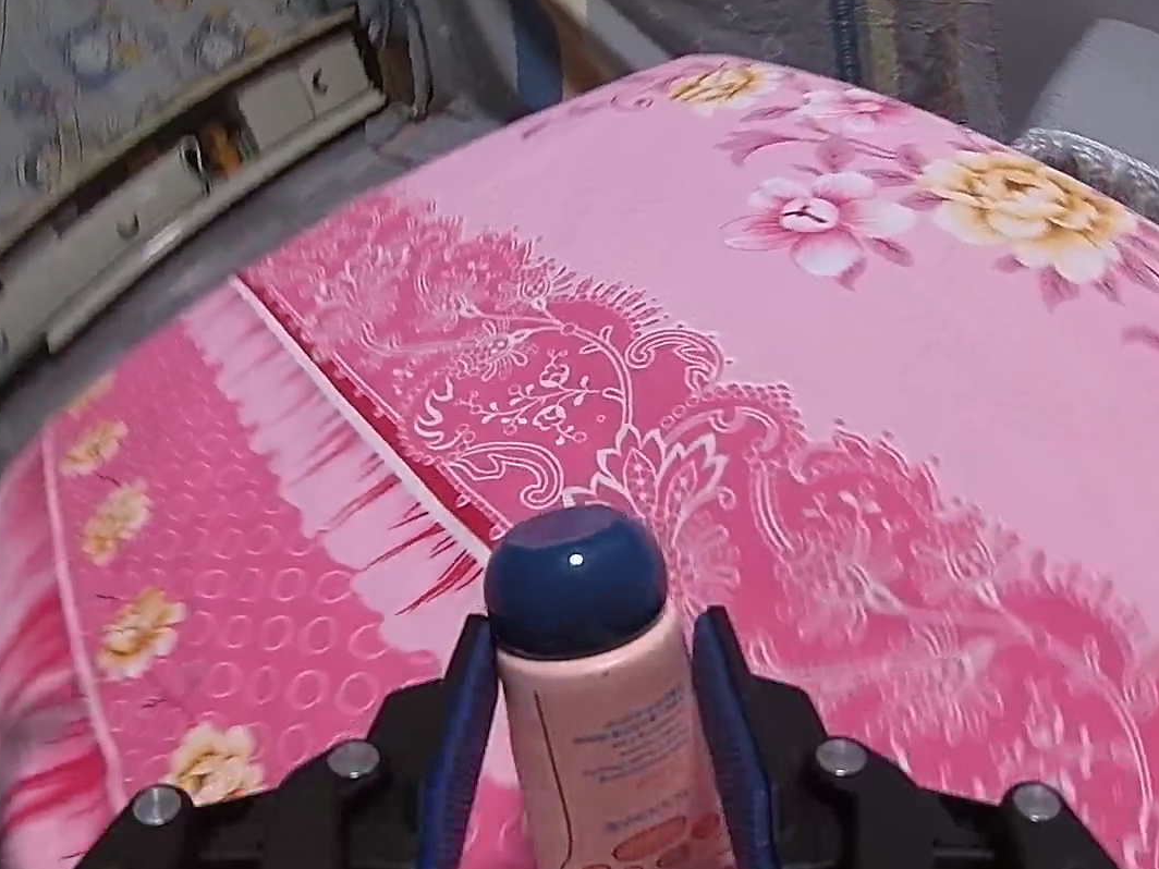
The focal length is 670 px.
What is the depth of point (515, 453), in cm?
26.8
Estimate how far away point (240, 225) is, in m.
1.819
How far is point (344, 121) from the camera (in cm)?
205.8
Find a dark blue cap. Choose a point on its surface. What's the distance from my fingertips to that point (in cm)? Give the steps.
Where the fingertips would meet: at (599, 652), depth ≈ 12.9 cm
Dark blue cap: at (578, 579), depth ≈ 10.7 cm
Ahead = object depth - fingertip depth = 10.7 - 12.9 = -2.2 cm
Right of the fingertips ≈ -0.3 cm
Down from the fingertips ≈ -1.9 cm
Distance = √(ahead² + right² + down²) = √((-2.2)² + (-0.3)² + (-1.9)²) = 2.9 cm
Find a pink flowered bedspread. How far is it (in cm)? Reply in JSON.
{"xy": [1002, 476], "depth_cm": 21.4}
